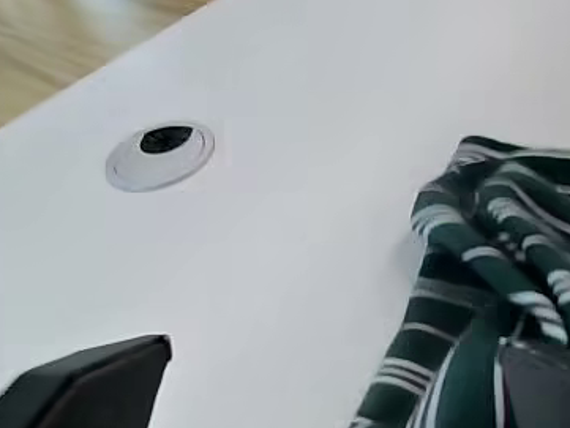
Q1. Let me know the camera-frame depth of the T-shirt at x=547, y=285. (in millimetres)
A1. Around 133 mm.

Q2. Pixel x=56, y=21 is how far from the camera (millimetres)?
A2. The camera is 486 mm from pixel x=56, y=21.

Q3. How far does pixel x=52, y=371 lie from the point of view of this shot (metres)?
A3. Around 0.070 m.

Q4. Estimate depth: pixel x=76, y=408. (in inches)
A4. The camera is 2.6 in from pixel x=76, y=408.

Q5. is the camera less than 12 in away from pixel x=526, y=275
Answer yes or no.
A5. yes

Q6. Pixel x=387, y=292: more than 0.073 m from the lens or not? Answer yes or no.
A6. yes

